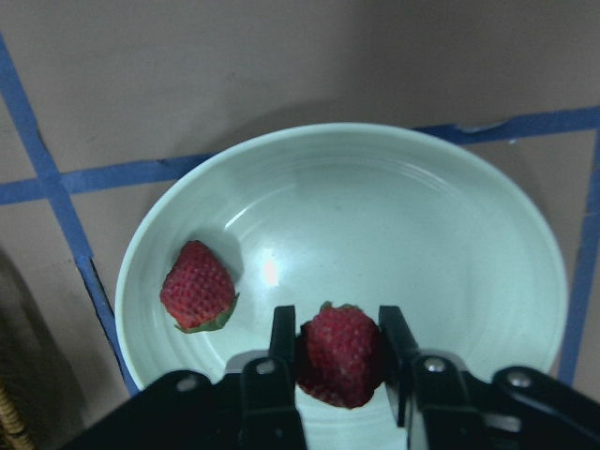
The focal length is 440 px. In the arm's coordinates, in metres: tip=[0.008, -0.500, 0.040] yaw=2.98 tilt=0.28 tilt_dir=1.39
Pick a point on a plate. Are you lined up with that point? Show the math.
Plate: pixel (369, 216)
Where the gripper would land: (339, 330)
Gap right in the picture ≈ 0.015 m
Gap up in the picture ≈ 0.023 m
Picture right, in the arm's axes = (cos(yaw), sin(yaw)) = (cos(2.98), sin(2.98)) = (-0.987, 0.161)
Picture up, in the arm's axes = (-sin(yaw), cos(yaw)) = (-0.161, -0.987)
Move = gap right × picture right + gap up × picture up = 0.015 × (-0.987, 0.161) + 0.023 × (-0.161, -0.987) = (-0.019, -0.020) m
Goal = tip + move = (0.008, -0.500) + (-0.019, -0.020) = (-0.011, -0.520) m
Length of the move = √((-0.019)² + (-0.020)²) = 0.028 m
Lined up (within 0.02 m)? 0.028 ≥ 0.02, so no
